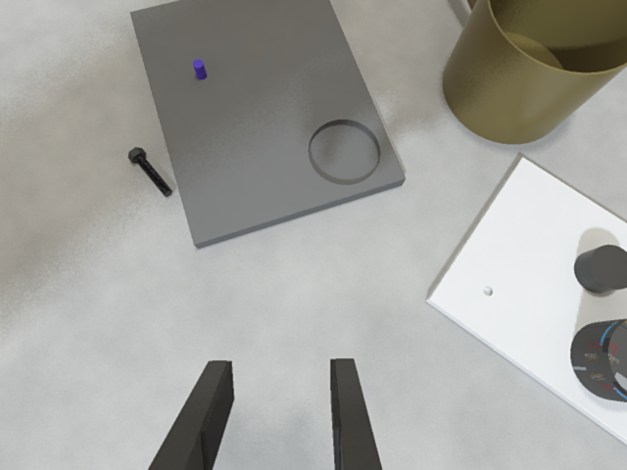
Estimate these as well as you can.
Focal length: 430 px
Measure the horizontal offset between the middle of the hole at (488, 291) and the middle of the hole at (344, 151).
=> 4.8 in
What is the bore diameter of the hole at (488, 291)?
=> 0.2 in
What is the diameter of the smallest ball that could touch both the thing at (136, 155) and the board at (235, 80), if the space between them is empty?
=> 0.2 in
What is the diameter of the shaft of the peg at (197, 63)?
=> 0.3 in
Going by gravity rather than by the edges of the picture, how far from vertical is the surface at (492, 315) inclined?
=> 90°
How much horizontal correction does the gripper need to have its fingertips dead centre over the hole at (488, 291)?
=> 4.9 in
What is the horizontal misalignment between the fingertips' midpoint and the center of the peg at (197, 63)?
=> 7.6 in
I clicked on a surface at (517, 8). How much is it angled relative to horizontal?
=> 89°
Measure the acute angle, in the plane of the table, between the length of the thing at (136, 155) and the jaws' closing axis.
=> 50°
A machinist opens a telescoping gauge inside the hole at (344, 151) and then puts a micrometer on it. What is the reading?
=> 1.8 in
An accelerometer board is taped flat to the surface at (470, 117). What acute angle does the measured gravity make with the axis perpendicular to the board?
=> 89°
